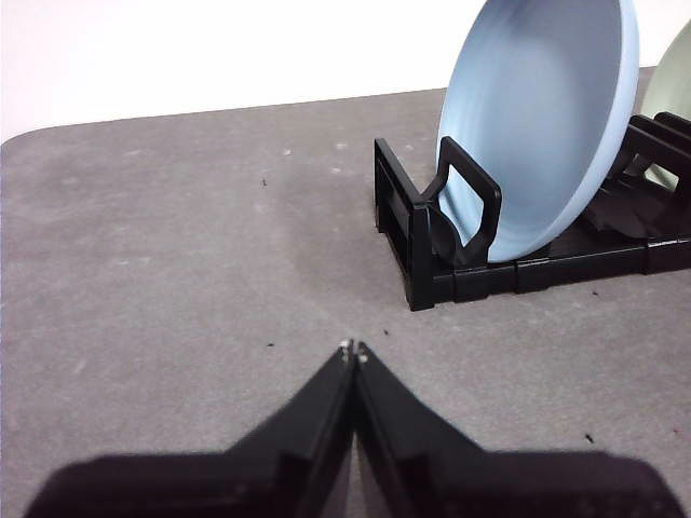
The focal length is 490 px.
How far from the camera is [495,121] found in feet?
1.230

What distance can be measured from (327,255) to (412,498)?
0.319 meters

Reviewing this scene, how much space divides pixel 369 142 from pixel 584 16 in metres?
0.308

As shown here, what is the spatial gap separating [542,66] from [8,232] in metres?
0.455

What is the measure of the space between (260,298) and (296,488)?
11.05 inches

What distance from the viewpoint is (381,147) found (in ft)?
1.194

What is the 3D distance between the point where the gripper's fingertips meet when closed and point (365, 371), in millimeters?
23

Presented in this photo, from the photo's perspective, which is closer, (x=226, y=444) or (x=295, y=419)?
(x=295, y=419)

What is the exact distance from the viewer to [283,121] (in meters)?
0.650

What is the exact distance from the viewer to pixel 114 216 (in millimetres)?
449

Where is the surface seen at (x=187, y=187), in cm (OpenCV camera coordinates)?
(-16.7, -7.3, 49.3)

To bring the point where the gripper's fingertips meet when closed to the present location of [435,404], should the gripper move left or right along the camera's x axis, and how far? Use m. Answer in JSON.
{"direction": "right", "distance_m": 0.043}

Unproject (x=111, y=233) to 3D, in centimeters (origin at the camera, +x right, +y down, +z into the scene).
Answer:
(-20.7, -2.2, 42.2)

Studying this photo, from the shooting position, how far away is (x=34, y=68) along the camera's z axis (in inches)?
25.14

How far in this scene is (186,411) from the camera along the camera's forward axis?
26.2cm

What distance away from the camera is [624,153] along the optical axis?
38.6 cm

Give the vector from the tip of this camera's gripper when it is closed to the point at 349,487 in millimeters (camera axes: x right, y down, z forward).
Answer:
(-2, 76, 89)

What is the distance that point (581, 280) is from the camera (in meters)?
0.335

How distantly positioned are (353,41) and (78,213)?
1.461 feet

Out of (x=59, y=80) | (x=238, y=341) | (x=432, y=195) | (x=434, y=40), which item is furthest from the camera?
(x=434, y=40)

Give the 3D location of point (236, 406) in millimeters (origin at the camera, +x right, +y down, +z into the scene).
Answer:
(-62, 79, 263)

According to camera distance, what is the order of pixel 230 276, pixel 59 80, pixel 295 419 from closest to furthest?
pixel 295 419 → pixel 230 276 → pixel 59 80

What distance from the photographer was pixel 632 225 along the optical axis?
1.160 ft

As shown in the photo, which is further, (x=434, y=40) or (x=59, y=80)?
(x=434, y=40)

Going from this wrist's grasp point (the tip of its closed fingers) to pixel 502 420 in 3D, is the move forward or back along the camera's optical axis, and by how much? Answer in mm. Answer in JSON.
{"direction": "forward", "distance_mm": 116}
